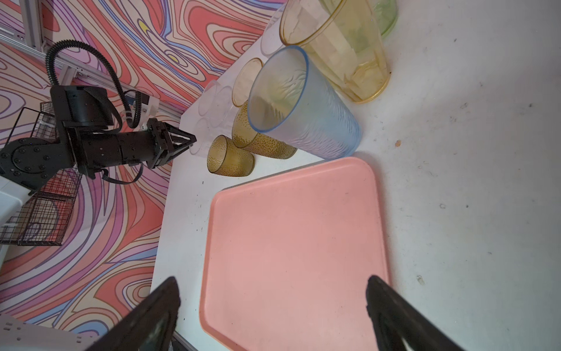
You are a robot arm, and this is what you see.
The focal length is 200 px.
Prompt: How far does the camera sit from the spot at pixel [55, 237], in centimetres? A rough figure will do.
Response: Around 59 cm.

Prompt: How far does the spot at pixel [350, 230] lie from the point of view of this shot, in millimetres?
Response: Close to 250 mm.

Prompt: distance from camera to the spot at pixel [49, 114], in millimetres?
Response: 590 mm.

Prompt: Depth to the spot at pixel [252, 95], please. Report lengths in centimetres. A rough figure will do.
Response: That's 22 cm.

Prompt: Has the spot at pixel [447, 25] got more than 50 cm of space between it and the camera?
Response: no

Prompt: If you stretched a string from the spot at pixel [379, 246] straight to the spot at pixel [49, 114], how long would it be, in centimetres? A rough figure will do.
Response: Around 90 cm.

